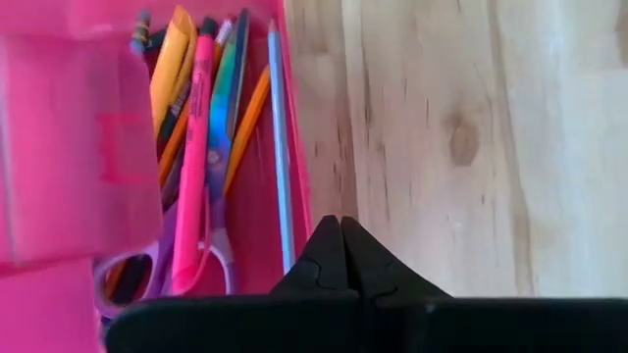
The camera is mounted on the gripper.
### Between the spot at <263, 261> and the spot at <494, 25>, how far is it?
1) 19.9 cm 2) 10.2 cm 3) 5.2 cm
1

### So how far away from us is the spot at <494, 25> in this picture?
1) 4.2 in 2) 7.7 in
2

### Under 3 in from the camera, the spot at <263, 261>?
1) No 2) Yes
1

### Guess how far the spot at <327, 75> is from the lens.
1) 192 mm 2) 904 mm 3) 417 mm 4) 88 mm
1

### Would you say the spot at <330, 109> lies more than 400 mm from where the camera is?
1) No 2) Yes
1

